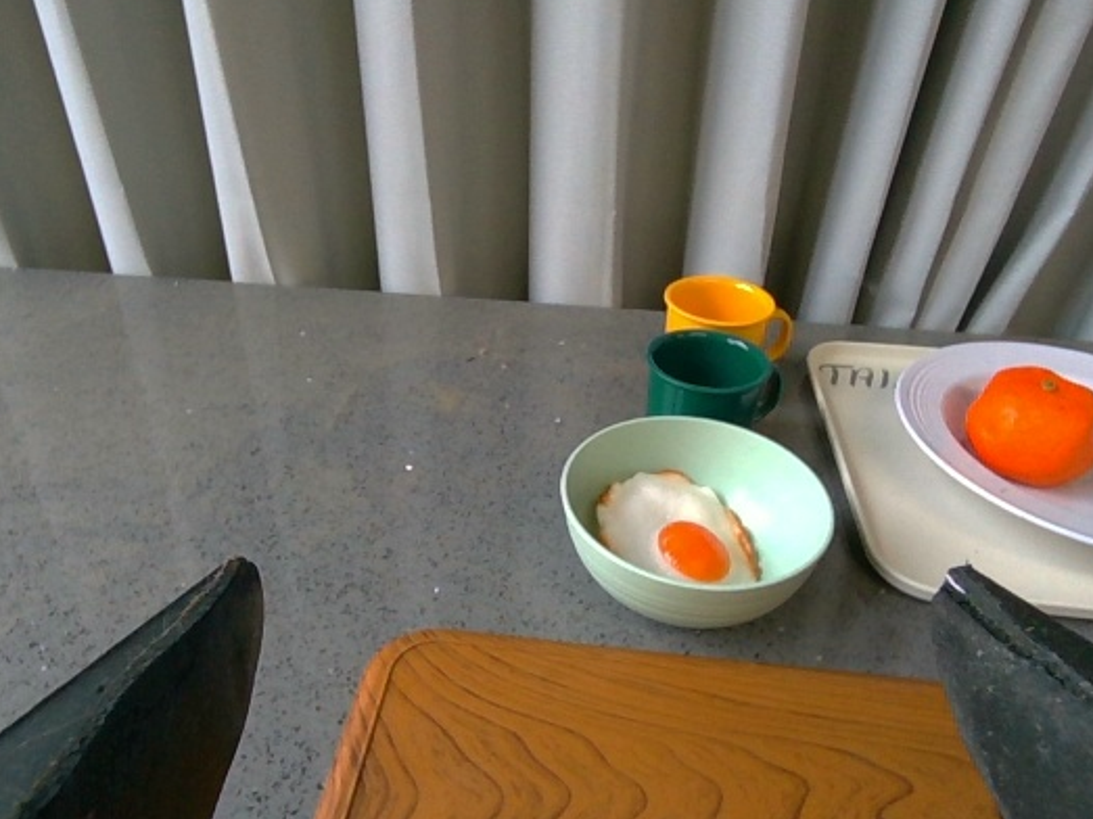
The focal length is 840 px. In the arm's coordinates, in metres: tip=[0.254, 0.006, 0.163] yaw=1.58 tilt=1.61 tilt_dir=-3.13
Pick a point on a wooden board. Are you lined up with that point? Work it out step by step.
Wooden board: at (513, 767)
Going straight down, the gripper lands: below the picture
Offset right in the picture ~ -0.003 m
Offset up in the picture ~ 0.144 m
Picture right, in the arm's axes = (cos(yaw), sin(yaw)) = (cos(1.58), sin(1.58)) = (-0.009, 1.000)
Picture up, in the arm's axes = (-sin(yaw), cos(yaw)) = (-1.000, -0.009)
Move = offset right * picture right + offset up * picture up = -0.003 * (-0.009, 1.000) + 0.144 * (-1.000, -0.009) = (-0.144, -0.004) m
Target = tip + move = (0.254, 0.006) + (-0.144, -0.004) = (0.110, 0.002) m
Length of the move = sqrt((-0.144)**2 + (-0.004)**2) = 0.144 m
Lined up (within 0.02 m)? 0.144 >= 0.02, so no
